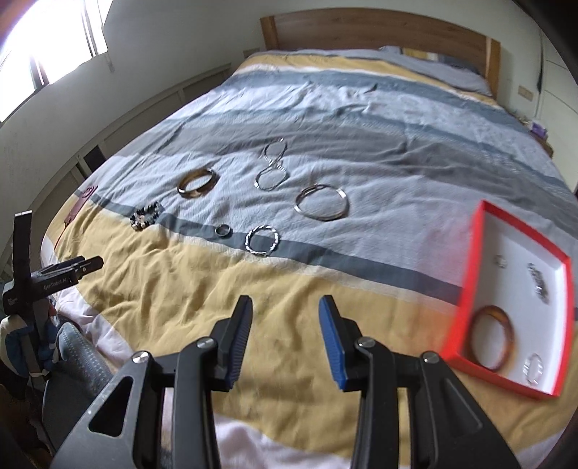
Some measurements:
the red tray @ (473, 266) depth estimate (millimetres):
164
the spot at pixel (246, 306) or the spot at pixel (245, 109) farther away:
spot at pixel (245, 109)
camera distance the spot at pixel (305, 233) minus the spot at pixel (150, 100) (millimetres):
-841
